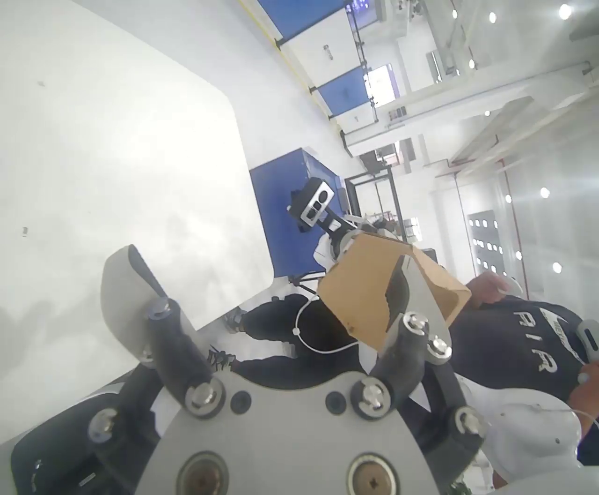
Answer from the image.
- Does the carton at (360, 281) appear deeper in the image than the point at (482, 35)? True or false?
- false
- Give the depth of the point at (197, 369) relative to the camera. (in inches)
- about 2.6 inches
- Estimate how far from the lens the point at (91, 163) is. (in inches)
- about 12.4 inches
